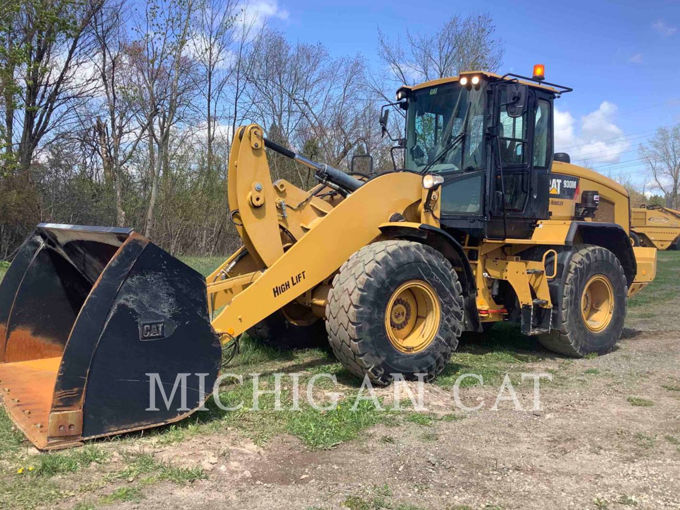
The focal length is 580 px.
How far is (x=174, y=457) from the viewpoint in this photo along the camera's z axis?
339cm

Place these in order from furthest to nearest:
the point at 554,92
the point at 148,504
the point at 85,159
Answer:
the point at 85,159
the point at 554,92
the point at 148,504

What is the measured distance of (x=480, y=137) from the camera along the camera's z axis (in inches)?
236

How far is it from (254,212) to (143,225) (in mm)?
13492

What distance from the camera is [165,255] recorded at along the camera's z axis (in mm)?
3706

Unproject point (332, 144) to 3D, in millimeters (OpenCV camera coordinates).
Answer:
(-289, -4074, 21193)

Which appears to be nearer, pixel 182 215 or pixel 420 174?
pixel 420 174

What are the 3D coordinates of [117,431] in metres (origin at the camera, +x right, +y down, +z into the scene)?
(-1.34, 1.06, 3.49)

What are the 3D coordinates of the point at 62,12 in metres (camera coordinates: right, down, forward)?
(-7.36, -6.42, 15.19)

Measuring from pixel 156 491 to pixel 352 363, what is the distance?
2.03 metres

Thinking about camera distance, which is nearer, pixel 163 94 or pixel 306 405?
pixel 306 405

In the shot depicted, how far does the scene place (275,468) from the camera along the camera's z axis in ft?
11.1

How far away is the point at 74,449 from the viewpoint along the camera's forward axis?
3.32m

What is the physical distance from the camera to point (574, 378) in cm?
558

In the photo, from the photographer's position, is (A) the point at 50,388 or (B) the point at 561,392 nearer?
(A) the point at 50,388

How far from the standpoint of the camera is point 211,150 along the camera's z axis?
63.8 ft

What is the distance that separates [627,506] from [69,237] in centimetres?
414

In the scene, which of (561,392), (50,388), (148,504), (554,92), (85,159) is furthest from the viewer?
(85,159)

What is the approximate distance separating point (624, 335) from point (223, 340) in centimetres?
595

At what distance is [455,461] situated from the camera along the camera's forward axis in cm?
353

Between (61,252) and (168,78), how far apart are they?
44.4 feet

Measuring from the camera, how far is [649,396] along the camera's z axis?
16.6 feet

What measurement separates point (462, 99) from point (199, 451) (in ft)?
14.3
